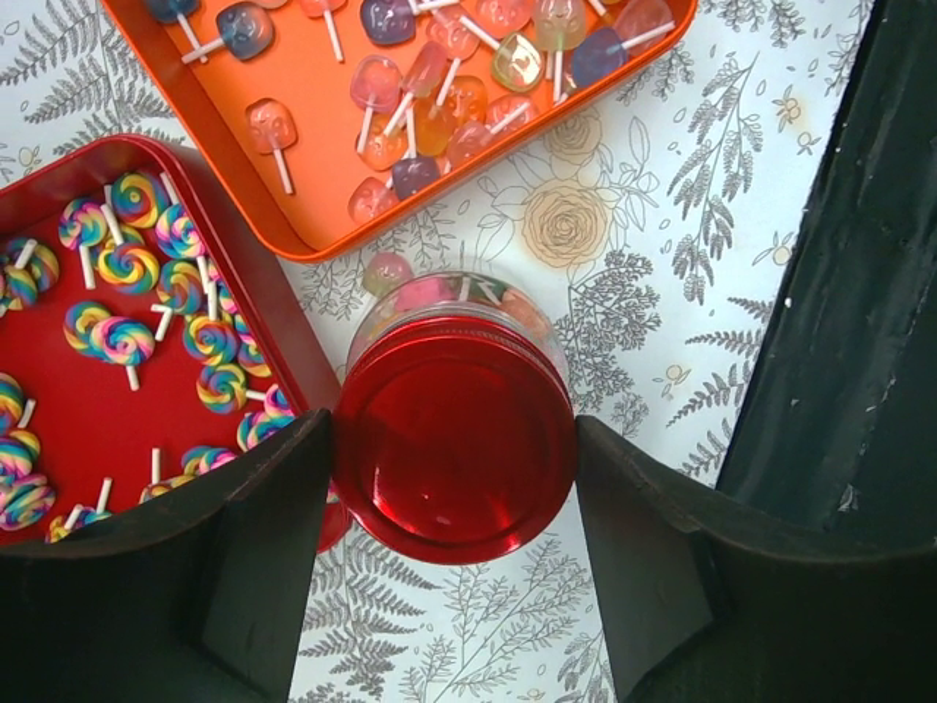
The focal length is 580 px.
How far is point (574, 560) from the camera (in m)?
0.31
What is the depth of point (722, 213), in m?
0.27
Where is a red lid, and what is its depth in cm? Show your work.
Location: (457, 431)
Edges: (454, 317), (454, 563)
Span in pixels = 563 - 317 = 246 px
Physical span ~ 6.4 cm
Depth = focal length * physical span / span in pixels = 580 * 6.4 / 246 = 15.1 cm
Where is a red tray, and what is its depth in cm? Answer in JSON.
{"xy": [98, 428], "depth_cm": 29.0}
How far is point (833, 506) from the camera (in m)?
0.30
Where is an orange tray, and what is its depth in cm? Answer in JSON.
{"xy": [308, 226], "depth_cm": 26.6}
